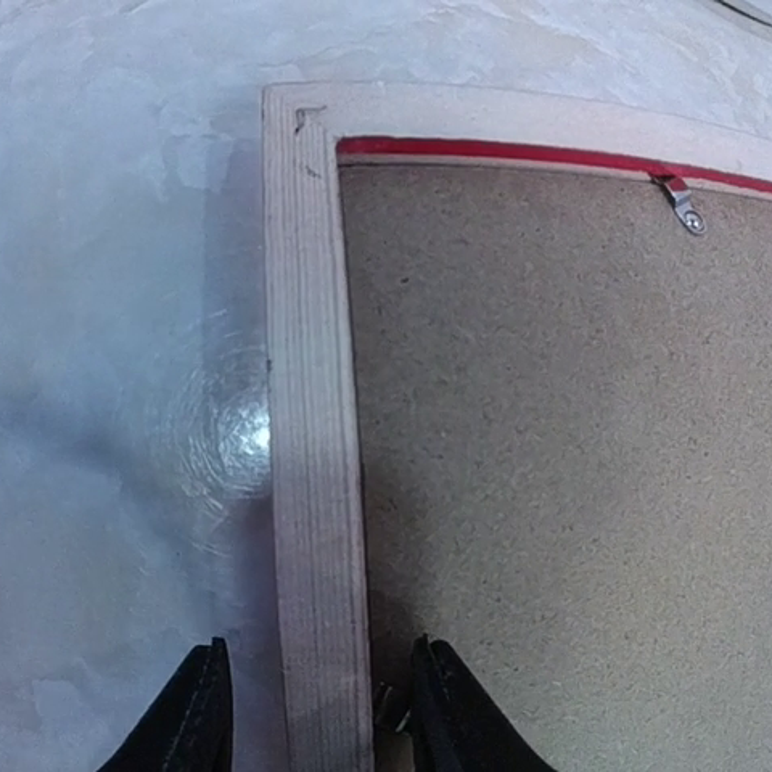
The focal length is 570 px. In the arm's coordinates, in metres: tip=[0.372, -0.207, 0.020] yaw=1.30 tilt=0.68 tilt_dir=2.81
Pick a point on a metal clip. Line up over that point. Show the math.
Metal clip: at (673, 185)
Going straight down, the gripper lands at: (318, 668)
Offset right in the picture ≈ 0.093 m
Offset up in the picture ≈ 0.103 m
Picture right, in the arm's axes = (cos(yaw), sin(yaw)) = (cos(1.30), sin(1.30)) = (0.267, 0.964)
Picture up, in the arm's axes = (-sin(yaw), cos(yaw)) = (-0.964, 0.267)
Move = offset right × picture right + offset up × picture up = 0.093 × (0.267, 0.964) + 0.103 × (-0.964, 0.267) = (-0.074, 0.117) m
New position = tip + move = (0.372, -0.207) + (-0.074, 0.117) = (0.298, -0.090) m
Distance to move = √((-0.074)² + 0.117²) = 0.138 m
Lined up to begin with (within 0.02 m)? 0.138 ≥ 0.02, so no
